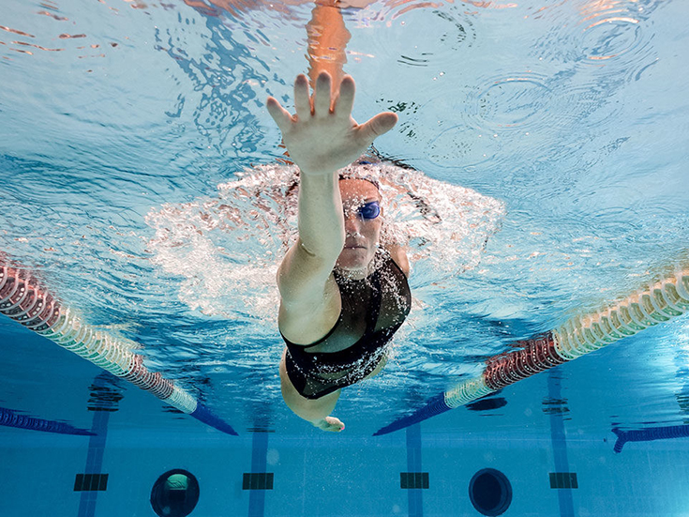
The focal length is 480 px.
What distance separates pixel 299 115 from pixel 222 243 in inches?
152

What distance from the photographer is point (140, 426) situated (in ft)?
56.5

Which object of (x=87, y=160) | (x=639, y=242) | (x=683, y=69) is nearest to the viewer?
(x=683, y=69)

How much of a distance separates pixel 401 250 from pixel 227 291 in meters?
2.94

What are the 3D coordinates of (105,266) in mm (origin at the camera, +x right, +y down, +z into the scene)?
(-3133, 111, 6235)

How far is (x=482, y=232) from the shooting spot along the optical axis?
210 inches

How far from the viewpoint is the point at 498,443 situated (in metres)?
17.6

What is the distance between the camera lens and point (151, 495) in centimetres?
1610

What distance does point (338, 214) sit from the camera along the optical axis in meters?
2.31

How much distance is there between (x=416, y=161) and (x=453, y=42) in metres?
1.26

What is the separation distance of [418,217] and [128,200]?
9.54 feet

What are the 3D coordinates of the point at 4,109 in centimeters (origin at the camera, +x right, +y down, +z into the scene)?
(-242, -106, 338)

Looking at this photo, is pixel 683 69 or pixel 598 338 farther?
pixel 598 338

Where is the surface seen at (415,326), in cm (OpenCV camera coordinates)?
(128, 121, 852)

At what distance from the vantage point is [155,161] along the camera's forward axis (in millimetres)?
4061

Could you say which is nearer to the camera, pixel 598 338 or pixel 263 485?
pixel 598 338

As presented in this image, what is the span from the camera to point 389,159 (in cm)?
402

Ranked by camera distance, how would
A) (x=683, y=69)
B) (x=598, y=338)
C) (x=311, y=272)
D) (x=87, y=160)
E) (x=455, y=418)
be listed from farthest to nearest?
(x=455, y=418) → (x=598, y=338) → (x=87, y=160) → (x=683, y=69) → (x=311, y=272)

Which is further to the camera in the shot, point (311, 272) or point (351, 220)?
point (351, 220)

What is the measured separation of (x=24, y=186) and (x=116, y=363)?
14.8ft

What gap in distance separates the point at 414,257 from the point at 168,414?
1231 centimetres

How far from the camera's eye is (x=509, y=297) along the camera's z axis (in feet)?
23.9

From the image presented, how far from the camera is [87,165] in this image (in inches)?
162
